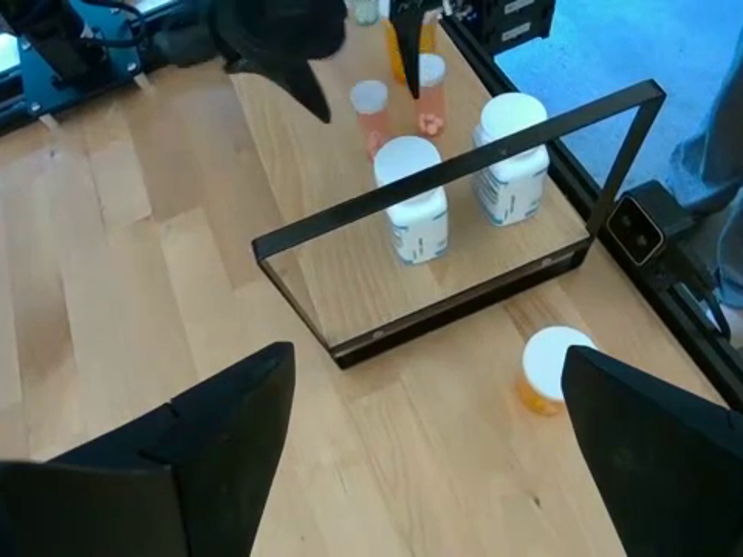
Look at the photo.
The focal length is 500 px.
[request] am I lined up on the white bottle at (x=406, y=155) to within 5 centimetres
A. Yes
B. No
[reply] A
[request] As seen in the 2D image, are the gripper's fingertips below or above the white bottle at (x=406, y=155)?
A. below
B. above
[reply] A
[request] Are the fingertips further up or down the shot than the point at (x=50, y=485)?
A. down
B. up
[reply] B
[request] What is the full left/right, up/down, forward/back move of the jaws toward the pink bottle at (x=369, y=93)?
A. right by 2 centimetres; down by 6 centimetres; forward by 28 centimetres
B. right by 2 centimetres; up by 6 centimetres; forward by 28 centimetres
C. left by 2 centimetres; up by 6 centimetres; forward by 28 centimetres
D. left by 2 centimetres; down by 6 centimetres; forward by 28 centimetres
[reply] C
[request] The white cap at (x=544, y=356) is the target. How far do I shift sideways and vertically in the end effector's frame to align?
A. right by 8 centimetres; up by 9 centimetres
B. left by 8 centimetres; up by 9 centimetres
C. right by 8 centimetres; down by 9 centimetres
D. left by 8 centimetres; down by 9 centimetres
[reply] C
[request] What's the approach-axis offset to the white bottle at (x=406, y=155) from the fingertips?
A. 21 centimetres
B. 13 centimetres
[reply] A
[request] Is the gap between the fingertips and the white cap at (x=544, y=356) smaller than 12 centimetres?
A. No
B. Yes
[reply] A
